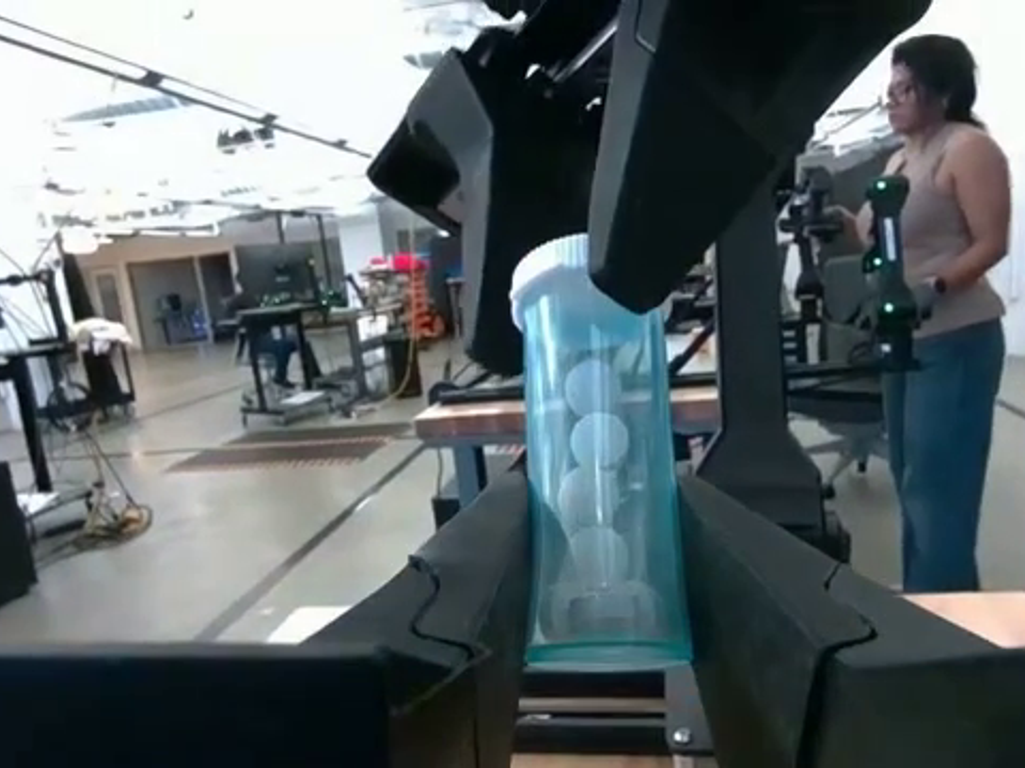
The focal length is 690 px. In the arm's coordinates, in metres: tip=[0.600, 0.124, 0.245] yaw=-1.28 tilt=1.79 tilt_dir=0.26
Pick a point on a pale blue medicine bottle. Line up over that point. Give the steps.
Pale blue medicine bottle: pixel (609, 600)
Going straight down, the gripper lands at: (612, 510)
Offset right in the image ~ -0.003 m
Offset up in the image ~ -0.021 m
Image right, in the arm's axes = (cos(yaw), sin(yaw)) = (cos(-1.28), sin(-1.28)) = (0.287, -0.958)
Image up, in the arm's axes = (-sin(yaw), cos(yaw)) = (0.958, 0.287)
Move = offset right * image right + offset up * image up = -0.003 * (0.287, -0.958) + (-0.021) * (0.958, 0.287) = (-0.021, -0.003) m
Goal = tip + move = (0.600, 0.124) + (-0.021, -0.003) = (0.579, 0.121) m
Length of the move = sqrt((-0.021)**2 + (-0.003)**2) = 0.021 m
Lined up before moving (within 0.02 m)? 0.021 >= 0.02, so no
